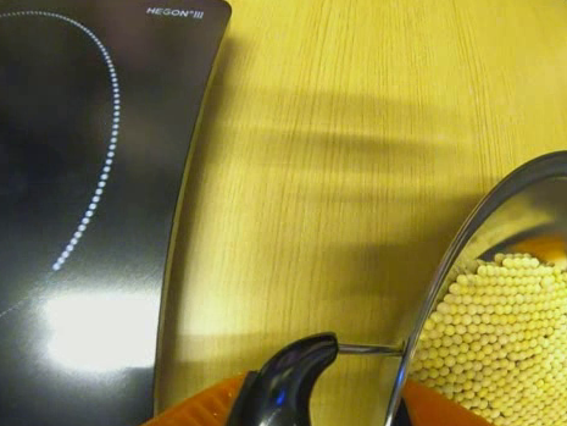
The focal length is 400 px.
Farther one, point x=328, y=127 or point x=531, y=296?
My answer is point x=328, y=127.
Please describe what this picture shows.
A black glass cooktop lies on a light wooden surface, next to a shiny metal pan with a black handle that contains many small pale yellow balls, with orange gripper parts at the bottom edge.
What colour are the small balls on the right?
Pale yellow
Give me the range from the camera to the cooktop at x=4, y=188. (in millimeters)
Estimated at 151 mm.
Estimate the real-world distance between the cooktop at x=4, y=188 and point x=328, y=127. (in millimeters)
Close to 191 mm.
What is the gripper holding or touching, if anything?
It seems to be holding a metal pan or pot with a black handle, filled with small round pellets.
